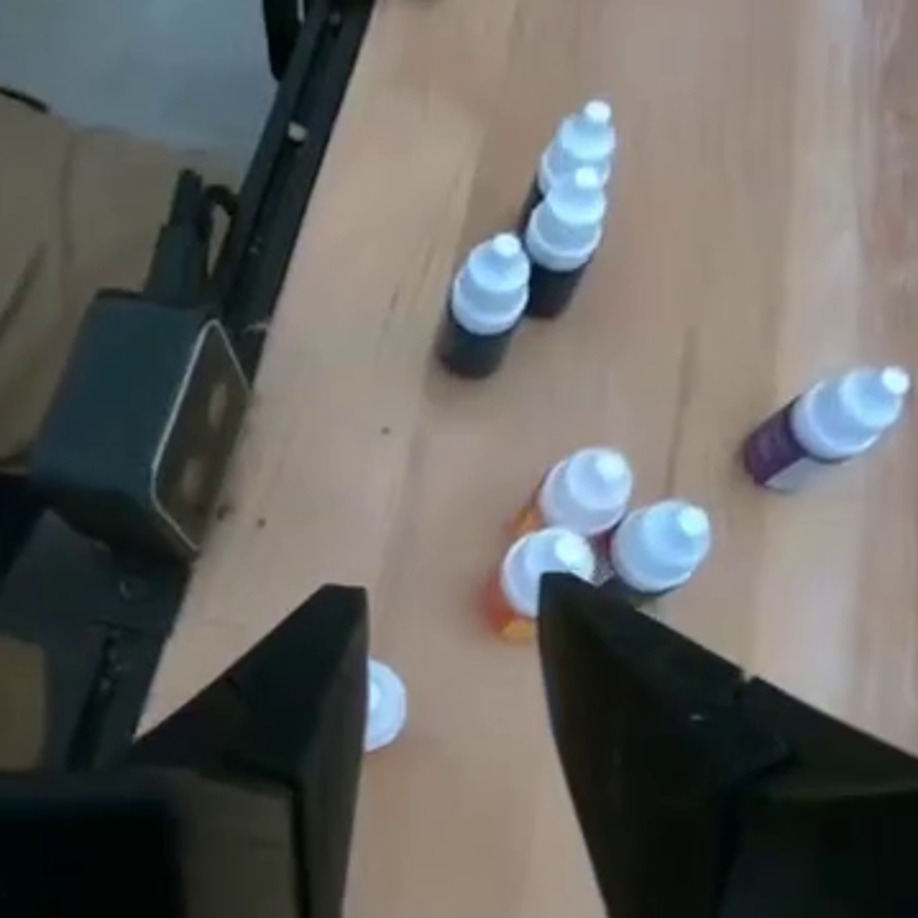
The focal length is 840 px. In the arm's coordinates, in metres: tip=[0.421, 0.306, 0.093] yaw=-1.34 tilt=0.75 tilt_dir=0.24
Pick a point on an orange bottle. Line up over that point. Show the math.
Orange bottle: at (551, 551)
Where the gripper would land: (422, 693)
Gap right in the picture ≈ 0.023 m
Gap up in the picture ≈ 0.021 m
Picture right, in the arm's axes = (cos(yaw), sin(yaw)) = (cos(-1.34), sin(-1.34)) = (0.229, -0.973)
Picture up, in the arm's axes = (-sin(yaw), cos(yaw)) = (0.973, 0.229)
Move = gap right × picture right + gap up × picture up = 0.023 × (0.229, -0.973) + 0.021 × (0.973, 0.229) = (0.026, -0.018) m
New position = tip + move = (0.421, 0.306) + (0.026, -0.018) = (0.447, 0.288) m
Length of the move = √(0.026² + (-0.018)²) = 0.032 m
Already lined up (within 0.02 m)? 0.032 ≥ 0.02, so no
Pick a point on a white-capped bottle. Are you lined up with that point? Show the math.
White-capped bottle: at (845, 410)
Where the gripper would land: (422, 693)
Gap right in the picture ≈ 0.092 m
Gap up in the picture ≈ 0.055 m
Picture right, in the arm's axes = (cos(yaw), sin(yaw)) = (cos(-1.34), sin(-1.34)) = (0.229, -0.973)
Picture up, in the arm's axes = (-sin(yaw), cos(yaw)) = (0.973, 0.229)
Move = gap right × picture right + gap up × picture up = 0.092 × (0.229, -0.973) + 0.055 × (0.973, 0.229) = (0.075, -0.077) m
New position = tip + move = (0.421, 0.306) + (0.075, -0.077) = (0.496, 0.229) m
Length of the move = √(0.075² + (-0.077)²) = 0.107 m
Lined up (within 0.02 m)? 0.107 ≥ 0.02, so no
